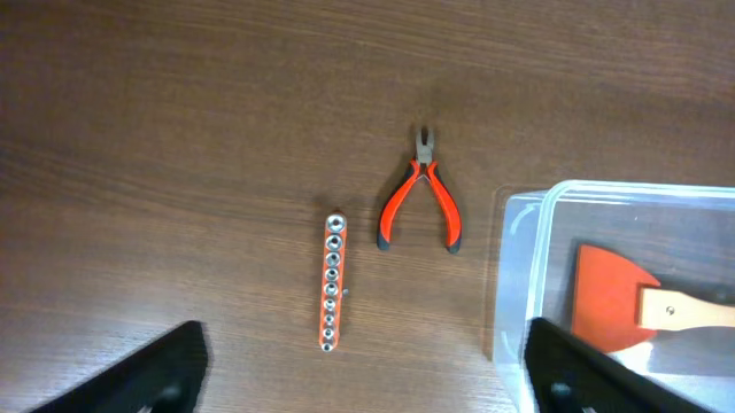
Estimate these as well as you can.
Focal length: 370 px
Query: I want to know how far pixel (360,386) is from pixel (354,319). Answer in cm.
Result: It comes to 6.3 cm.
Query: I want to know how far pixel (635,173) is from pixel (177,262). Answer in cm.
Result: It comes to 42.2 cm.
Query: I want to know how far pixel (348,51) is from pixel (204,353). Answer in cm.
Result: It comes to 29.2 cm.
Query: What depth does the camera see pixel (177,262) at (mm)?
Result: 334 mm.
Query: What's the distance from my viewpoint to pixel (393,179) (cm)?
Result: It's about 33.3 cm away.
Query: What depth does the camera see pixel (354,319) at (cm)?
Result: The camera is 33.8 cm from pixel (354,319).
